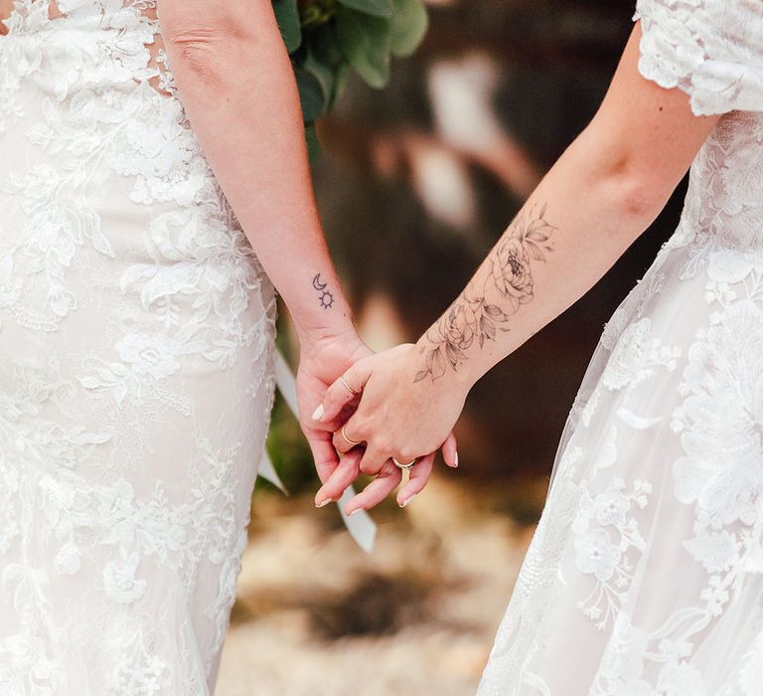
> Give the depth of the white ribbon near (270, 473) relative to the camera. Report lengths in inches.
51.1 inches.
